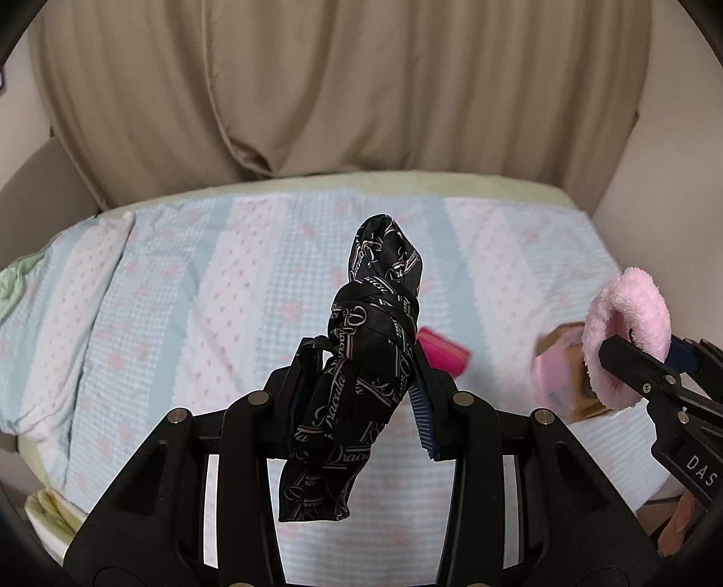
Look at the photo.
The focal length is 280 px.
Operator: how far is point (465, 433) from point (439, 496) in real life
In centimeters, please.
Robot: approximately 41.7 cm
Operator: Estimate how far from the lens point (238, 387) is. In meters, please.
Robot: approximately 0.446 m
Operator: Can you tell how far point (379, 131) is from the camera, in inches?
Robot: approximately 25.2 in
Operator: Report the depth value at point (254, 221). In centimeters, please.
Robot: approximately 69.7 cm
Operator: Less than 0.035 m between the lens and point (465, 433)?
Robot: no
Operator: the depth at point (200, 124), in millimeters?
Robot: approximately 518 mm
